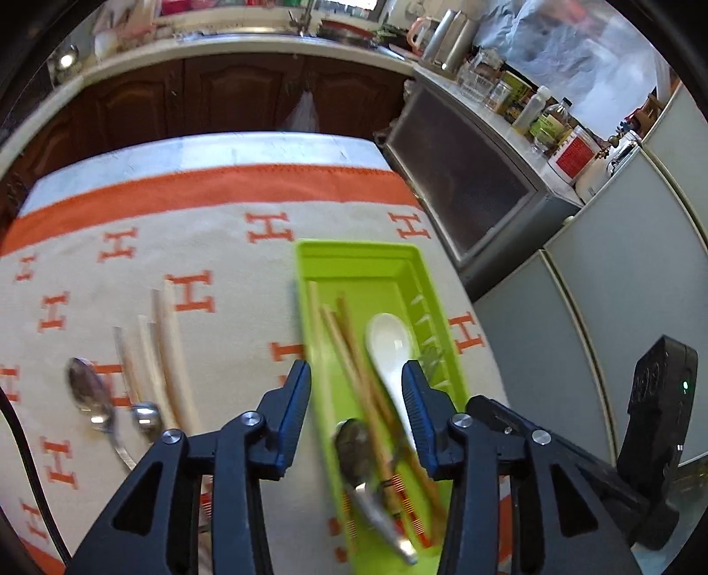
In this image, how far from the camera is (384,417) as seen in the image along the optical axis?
0.684 feet

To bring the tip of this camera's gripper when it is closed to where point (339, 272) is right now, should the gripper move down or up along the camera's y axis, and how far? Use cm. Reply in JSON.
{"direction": "up", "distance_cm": 6.1}

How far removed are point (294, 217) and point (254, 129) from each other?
2.309ft

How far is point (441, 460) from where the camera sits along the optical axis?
6.7cm

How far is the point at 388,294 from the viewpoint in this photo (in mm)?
274

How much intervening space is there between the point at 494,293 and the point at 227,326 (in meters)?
0.60

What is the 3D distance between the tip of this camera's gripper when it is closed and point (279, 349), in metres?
0.10

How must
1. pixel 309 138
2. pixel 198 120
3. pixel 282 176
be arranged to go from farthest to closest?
pixel 198 120 > pixel 309 138 > pixel 282 176

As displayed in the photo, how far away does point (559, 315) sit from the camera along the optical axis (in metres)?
0.44

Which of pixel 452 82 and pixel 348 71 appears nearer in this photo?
pixel 348 71

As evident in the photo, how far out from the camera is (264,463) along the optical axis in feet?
0.20

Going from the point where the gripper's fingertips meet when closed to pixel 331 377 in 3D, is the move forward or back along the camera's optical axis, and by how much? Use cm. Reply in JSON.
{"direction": "forward", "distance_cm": 8.6}

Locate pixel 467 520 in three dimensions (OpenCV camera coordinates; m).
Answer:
(0.025, 0.049, 0.041)

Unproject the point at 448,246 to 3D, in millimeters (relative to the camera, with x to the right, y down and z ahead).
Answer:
(260, -145, 689)

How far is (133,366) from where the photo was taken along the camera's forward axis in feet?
0.55

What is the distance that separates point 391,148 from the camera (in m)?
0.87

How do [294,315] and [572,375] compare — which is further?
[572,375]

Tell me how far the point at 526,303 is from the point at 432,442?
22.67 inches

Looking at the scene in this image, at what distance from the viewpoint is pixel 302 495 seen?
0.16 m

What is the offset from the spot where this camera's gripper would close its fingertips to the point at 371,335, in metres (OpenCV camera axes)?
(0.017, -0.004, 0.104)

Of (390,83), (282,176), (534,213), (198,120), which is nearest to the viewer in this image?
(282,176)

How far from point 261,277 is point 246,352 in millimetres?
73

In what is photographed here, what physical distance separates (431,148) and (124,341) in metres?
0.84

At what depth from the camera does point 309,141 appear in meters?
0.39

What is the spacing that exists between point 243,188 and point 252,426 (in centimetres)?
29.6

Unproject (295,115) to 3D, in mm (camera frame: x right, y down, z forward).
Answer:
(-181, -596, 718)

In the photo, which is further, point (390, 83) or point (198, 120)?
point (390, 83)
